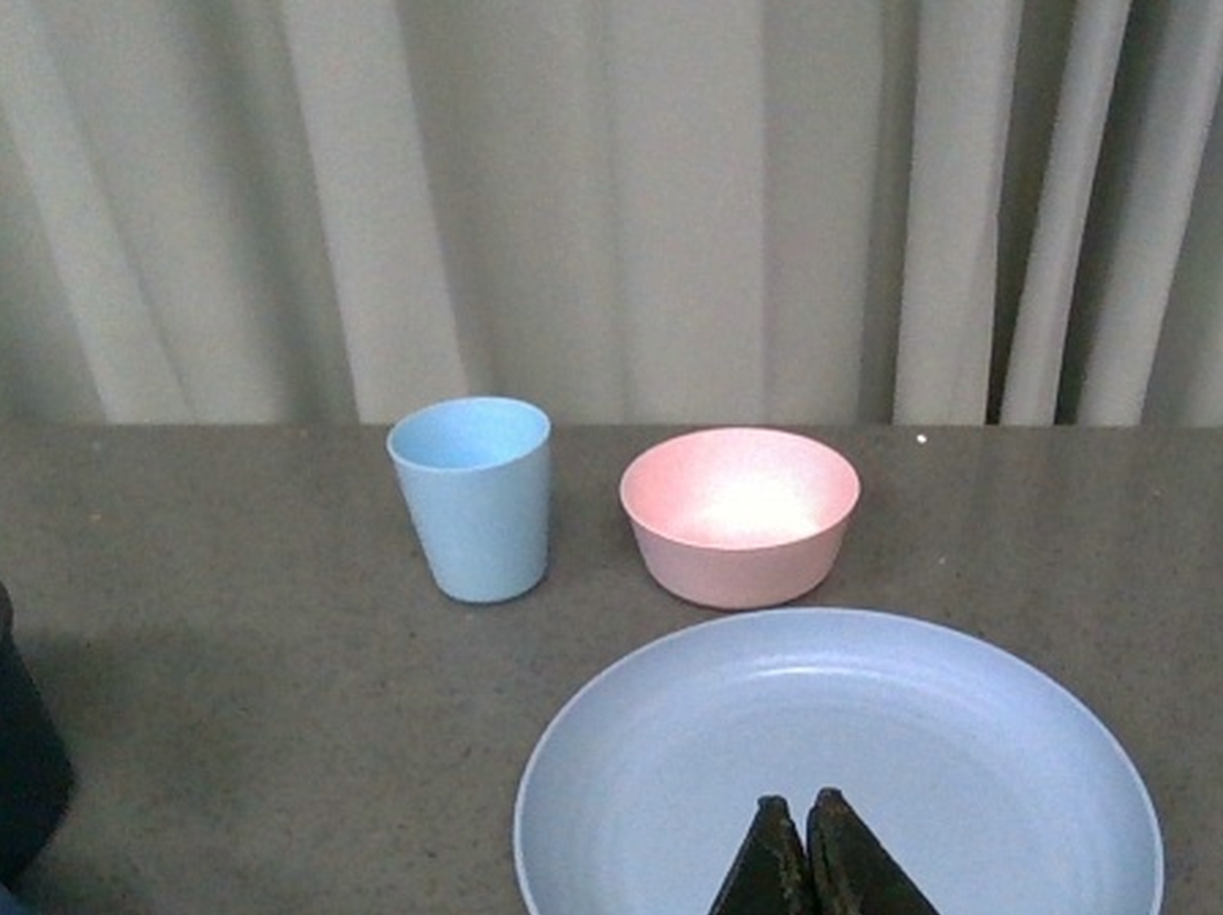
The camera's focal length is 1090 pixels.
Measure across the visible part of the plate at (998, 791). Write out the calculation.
True size ≈ 21.9 cm
Opposite edges: (515, 818), (1158, 831)
Apparent size = √((1158 - 515)² + (831 - 818)²) = 643 px
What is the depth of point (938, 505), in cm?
61.0
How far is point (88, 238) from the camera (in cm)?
63.8
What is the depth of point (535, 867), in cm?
36.1
